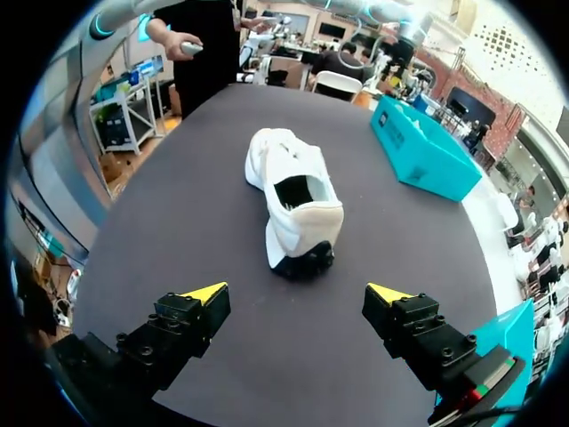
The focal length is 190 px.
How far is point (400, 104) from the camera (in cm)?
55.7
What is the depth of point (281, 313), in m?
0.21
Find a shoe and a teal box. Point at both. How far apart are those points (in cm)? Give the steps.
Shoe: at (285, 166), depth ≈ 22.5 cm
Teal box: at (428, 159), depth ≈ 36.6 cm
Offset in the image plane ≈ 34.8 cm
Depth offset = 36.6 − 22.5 = 14.1 cm
Distance = √(offset in the image plane² + depth offset²) = √(34.8² + 14.1²) = 37.5 cm
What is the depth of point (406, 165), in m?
0.41
